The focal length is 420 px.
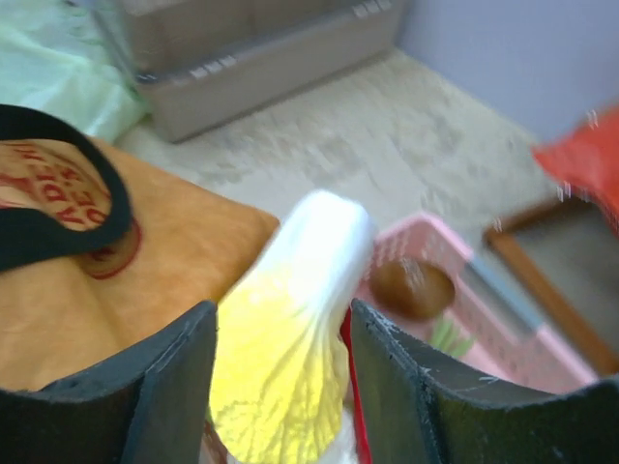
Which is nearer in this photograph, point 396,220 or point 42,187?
point 42,187

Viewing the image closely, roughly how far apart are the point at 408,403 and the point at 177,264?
10.94 inches

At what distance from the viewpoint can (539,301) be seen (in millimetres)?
448

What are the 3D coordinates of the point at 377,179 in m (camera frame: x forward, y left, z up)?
(0.554, -0.088, 0.069)

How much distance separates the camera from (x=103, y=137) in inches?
21.59

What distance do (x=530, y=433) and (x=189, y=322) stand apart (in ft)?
0.292

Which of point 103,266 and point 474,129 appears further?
point 474,129

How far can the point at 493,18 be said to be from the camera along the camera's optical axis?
0.554 m

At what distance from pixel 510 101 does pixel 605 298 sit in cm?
29.3

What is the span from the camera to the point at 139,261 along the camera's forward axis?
31.7 centimetres

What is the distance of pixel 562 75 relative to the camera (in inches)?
20.66

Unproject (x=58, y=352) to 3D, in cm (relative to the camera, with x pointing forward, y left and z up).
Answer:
(23.0, 14.3, -6.9)

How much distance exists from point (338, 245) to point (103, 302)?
16.8 centimetres

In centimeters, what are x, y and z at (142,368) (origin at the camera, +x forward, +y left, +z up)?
(8.0, 3.3, -2.7)

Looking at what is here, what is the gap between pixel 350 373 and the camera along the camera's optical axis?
1.055 feet

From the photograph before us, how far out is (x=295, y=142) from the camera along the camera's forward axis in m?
0.593

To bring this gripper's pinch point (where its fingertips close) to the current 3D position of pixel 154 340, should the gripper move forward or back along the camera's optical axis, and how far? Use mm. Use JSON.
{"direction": "back", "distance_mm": 50}

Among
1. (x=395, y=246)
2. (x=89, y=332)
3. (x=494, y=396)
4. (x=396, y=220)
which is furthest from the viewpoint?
(x=396, y=220)

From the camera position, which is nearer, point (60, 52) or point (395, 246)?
point (395, 246)

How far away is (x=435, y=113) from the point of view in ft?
2.049

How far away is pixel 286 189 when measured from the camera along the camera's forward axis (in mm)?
544

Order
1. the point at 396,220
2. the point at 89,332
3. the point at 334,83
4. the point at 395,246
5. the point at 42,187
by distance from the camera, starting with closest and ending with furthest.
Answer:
the point at 89,332 < the point at 42,187 < the point at 395,246 < the point at 396,220 < the point at 334,83

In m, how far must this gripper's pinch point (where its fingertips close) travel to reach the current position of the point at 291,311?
0.142

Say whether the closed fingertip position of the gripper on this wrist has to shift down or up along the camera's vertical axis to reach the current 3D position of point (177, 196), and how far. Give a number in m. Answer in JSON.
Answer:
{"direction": "up", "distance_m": 0.062}

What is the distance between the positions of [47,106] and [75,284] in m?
0.378

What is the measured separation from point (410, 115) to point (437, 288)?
0.320m

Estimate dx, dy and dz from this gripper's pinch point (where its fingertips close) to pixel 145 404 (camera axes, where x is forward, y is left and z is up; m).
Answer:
(-0.081, 0.017, 0.000)
